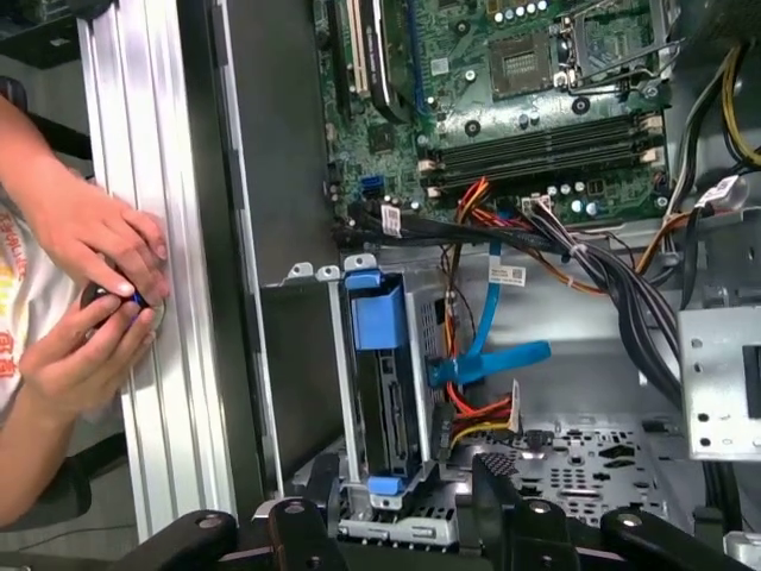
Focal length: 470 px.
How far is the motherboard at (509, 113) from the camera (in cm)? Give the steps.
Real size ≈ 24.5 cm
Endpoints: (325, 113), (661, 113)
Size in the image = 661 - 325 = 336 px
Distance from the camera = focal length · real size / size in the image = 470 · 24.5 / 336 = 34.3 cm
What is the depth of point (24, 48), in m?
1.598
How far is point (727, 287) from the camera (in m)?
0.227
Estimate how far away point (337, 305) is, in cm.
24.6
